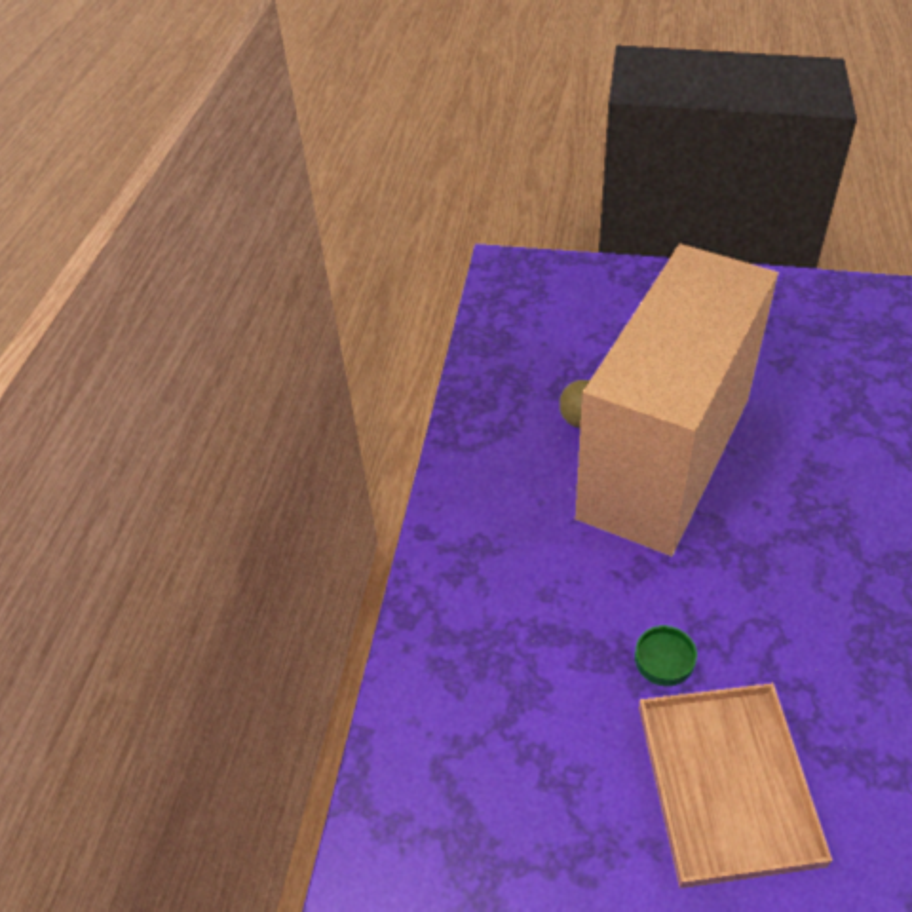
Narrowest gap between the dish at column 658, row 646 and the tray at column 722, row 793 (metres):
0.017
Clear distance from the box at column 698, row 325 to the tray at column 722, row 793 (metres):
0.163
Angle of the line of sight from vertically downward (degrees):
42
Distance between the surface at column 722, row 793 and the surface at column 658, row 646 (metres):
0.150
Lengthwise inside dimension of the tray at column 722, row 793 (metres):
0.155
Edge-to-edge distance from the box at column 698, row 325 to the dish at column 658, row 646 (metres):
0.093
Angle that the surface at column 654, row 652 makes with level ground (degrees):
0
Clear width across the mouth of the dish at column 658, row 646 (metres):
0.053
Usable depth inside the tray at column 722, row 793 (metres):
0.013
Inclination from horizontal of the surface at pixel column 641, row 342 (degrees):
0
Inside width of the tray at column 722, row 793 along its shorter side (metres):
0.119
